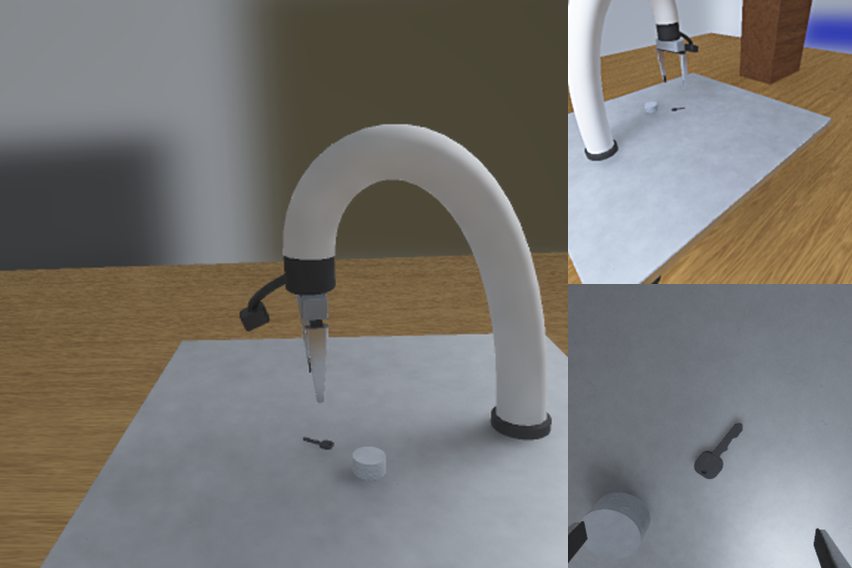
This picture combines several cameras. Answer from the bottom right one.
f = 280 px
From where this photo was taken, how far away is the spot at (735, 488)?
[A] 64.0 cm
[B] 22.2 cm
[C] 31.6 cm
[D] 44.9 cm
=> [B]
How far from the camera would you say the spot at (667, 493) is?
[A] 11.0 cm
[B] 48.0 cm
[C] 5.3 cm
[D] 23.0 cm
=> [D]
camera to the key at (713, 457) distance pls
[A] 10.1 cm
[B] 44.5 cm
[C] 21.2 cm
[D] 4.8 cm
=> [C]
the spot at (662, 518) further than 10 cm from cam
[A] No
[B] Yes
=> [B]
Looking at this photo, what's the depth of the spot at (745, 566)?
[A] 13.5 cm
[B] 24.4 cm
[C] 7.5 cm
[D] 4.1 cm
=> [B]
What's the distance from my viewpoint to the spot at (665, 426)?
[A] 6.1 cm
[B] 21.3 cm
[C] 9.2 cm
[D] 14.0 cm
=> [B]
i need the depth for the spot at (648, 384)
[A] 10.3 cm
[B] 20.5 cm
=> [B]
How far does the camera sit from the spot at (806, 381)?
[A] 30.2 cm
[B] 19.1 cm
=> [B]
